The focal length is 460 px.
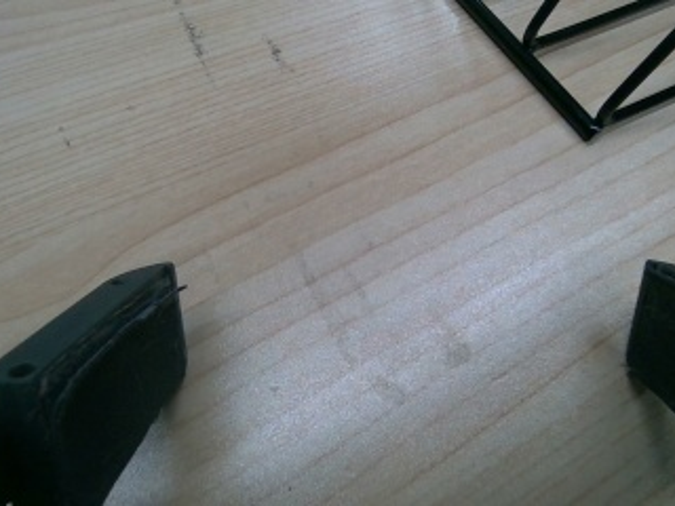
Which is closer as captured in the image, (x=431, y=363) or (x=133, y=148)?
(x=431, y=363)

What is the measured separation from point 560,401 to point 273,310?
0.064 meters

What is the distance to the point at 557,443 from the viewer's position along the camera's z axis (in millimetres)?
88

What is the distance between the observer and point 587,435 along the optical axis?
8.9 centimetres

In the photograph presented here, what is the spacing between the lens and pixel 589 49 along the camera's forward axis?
0.136 meters

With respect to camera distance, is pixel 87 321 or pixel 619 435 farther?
pixel 619 435

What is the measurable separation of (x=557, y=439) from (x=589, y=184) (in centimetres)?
6.4

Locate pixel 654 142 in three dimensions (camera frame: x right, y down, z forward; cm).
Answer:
(8.6, -3.0, 11.9)

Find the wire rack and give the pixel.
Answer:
[562, 102]

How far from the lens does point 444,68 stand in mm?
135

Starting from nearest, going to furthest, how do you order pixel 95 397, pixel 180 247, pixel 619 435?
pixel 95 397 → pixel 619 435 → pixel 180 247

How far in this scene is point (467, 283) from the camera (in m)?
0.105

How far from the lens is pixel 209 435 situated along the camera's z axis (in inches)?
3.69

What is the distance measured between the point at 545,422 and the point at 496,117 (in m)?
0.081

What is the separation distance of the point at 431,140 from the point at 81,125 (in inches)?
3.89

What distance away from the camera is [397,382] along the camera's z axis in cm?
9.6

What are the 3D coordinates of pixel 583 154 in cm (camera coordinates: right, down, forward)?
(6.5, -2.6, 11.9)

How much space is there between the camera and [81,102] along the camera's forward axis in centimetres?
13.6
